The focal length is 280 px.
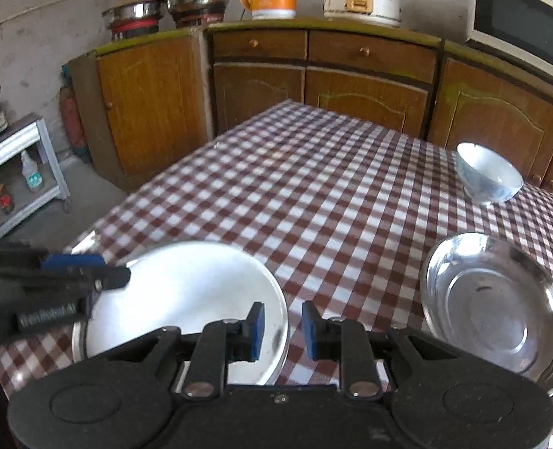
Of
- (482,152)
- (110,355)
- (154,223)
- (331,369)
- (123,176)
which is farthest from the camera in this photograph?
(123,176)

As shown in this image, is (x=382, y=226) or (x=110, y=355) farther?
(x=382, y=226)

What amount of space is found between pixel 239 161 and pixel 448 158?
0.409 metres

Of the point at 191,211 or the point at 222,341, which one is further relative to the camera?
the point at 191,211

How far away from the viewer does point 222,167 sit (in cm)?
42.0

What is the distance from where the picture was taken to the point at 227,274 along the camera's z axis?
0.182 m

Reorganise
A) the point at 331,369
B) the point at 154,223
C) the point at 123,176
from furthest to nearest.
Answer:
the point at 123,176
the point at 154,223
the point at 331,369

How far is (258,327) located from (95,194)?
142.7 cm

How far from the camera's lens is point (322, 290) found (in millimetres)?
262

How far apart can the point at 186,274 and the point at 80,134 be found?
167.4cm

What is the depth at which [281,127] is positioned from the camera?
1.802ft

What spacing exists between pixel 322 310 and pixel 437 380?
7.73 inches

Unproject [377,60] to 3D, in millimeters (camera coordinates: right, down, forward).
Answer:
(268, -450, 633)

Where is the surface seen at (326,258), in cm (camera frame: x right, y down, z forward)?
(5.3, 3.6, 29.3)

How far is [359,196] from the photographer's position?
373 mm

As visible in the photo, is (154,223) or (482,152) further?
(482,152)

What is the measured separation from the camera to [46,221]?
102.6 cm

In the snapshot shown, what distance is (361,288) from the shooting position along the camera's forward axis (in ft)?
0.860

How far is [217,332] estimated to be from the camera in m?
0.084

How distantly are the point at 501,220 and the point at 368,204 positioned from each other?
0.240 meters

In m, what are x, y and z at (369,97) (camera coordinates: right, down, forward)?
(0.261, -0.363, 0.709)

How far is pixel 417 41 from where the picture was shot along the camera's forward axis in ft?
1.772

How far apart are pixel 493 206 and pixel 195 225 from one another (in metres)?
0.465
